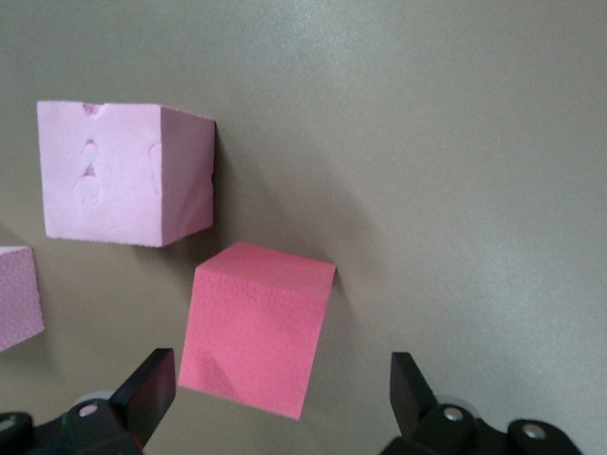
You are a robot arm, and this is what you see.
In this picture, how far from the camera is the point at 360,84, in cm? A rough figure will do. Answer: 20 cm.
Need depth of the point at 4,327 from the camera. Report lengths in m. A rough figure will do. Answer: 0.22 m.
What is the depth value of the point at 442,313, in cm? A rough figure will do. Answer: 21 cm.
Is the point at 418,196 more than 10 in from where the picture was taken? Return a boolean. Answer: False
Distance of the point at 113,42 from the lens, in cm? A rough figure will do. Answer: 21 cm.
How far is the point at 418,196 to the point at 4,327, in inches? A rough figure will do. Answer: 10 in.
